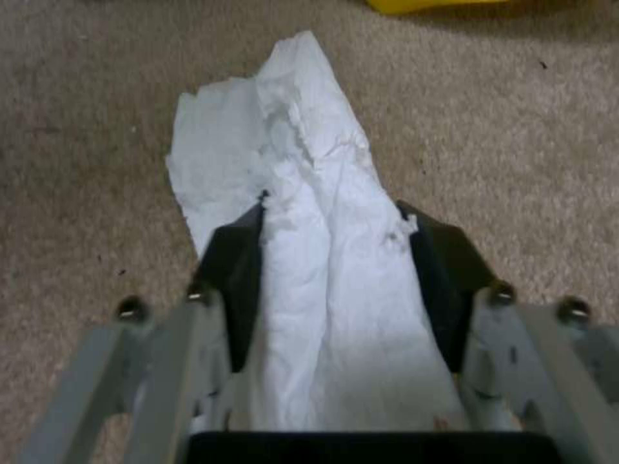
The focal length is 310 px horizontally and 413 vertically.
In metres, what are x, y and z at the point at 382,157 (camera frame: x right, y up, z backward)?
(0.039, 0.029, -0.162)

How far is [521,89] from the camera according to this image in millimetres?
179

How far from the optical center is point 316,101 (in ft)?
0.407

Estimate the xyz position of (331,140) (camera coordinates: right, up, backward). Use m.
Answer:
(0.009, 0.027, -0.121)

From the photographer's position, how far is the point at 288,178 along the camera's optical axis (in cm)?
12.3

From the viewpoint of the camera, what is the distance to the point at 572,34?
19.4cm

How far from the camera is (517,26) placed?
0.196 meters

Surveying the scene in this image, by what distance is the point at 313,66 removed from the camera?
0.128m

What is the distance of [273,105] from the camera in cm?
12.6

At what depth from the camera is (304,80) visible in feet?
0.411

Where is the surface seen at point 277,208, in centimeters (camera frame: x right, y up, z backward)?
(-1.1, 0.7, -12.0)

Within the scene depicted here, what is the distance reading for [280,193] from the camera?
12.2 cm
